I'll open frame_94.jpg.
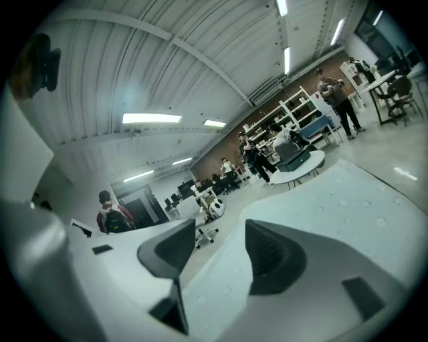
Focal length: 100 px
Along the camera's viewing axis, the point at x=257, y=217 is 0.48 meters out.
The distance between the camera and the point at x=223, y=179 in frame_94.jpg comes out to 4.96 meters.
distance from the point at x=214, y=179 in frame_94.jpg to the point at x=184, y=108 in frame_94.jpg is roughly 3.35 meters
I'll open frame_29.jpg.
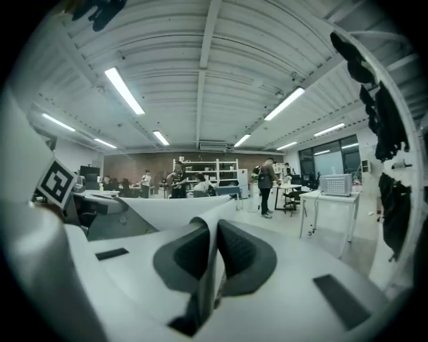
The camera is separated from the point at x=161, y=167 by 4.44 meters.
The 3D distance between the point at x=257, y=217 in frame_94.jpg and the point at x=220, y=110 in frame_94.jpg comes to 3.72 meters.
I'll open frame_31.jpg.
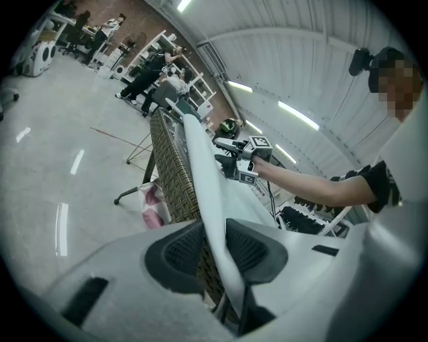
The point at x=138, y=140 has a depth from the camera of 1.10 meters.
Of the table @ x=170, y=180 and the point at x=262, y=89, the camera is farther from the point at x=262, y=89.
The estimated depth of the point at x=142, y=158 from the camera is 0.96 meters.
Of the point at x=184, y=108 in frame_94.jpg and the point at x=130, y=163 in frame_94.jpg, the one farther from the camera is the point at x=130, y=163 in frame_94.jpg.
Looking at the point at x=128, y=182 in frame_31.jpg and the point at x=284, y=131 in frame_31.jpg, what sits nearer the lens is the point at x=128, y=182 in frame_31.jpg.
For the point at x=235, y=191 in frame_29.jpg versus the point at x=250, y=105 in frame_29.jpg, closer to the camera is the point at x=250, y=105 in frame_29.jpg.
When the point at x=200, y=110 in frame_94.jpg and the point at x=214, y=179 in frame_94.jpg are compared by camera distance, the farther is the point at x=214, y=179 in frame_94.jpg.
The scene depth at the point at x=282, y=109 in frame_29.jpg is 1.80 meters.
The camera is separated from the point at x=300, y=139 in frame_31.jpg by 2.75 meters.
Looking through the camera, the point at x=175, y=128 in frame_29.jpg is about 3.26 meters away.
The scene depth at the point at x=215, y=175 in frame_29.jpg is 4.69 meters.
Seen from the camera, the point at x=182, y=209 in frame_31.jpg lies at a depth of 0.13 meters.
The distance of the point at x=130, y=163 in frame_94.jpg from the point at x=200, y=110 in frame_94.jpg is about 2.90 meters.
